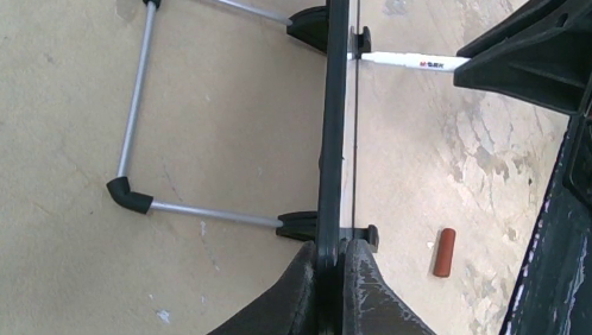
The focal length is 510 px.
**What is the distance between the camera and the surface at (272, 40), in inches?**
I'd estimate 15.2 in.

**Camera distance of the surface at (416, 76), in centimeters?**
46.0 cm or so.

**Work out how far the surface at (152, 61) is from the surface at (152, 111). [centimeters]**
About 3.4 cm.

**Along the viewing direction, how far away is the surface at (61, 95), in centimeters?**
It's roughly 29.9 cm from the lens.

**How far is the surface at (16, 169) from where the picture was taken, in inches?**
It's 10.9 in away.

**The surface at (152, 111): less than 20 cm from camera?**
no

